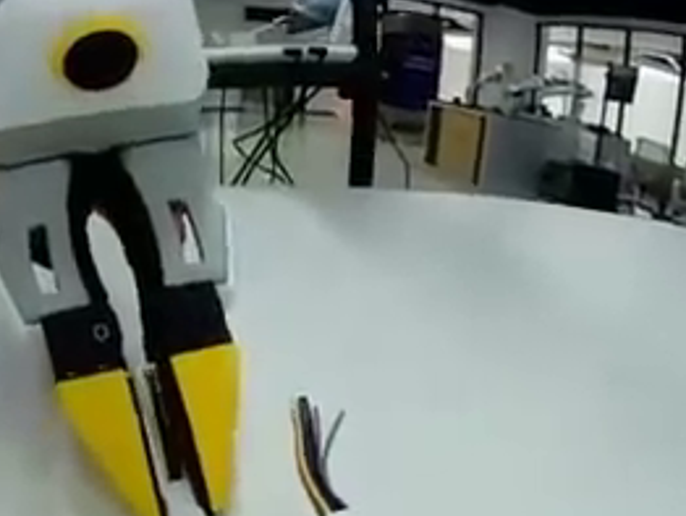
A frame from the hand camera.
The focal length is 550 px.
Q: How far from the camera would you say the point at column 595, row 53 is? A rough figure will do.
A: Approximately 5.62 meters.
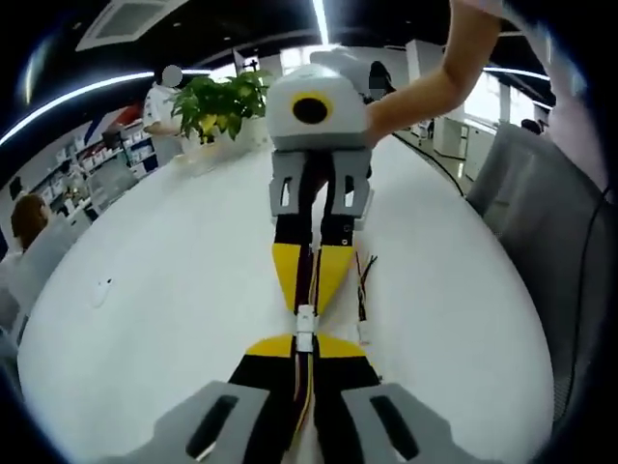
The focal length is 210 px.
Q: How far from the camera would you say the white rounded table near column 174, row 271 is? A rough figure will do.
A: Approximately 0.22 meters.
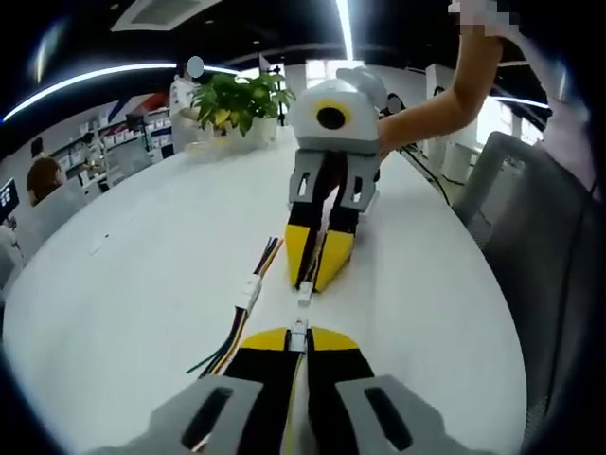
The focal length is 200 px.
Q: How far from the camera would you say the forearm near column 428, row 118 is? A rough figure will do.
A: Approximately 0.21 meters.
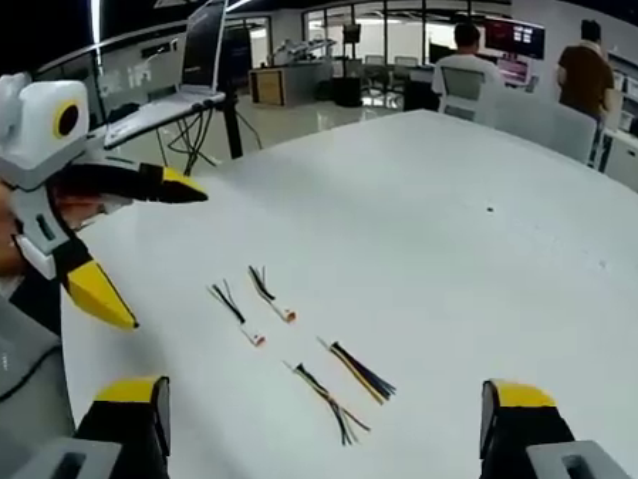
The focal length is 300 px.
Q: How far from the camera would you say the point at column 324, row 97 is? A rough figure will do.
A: Approximately 4.73 meters.
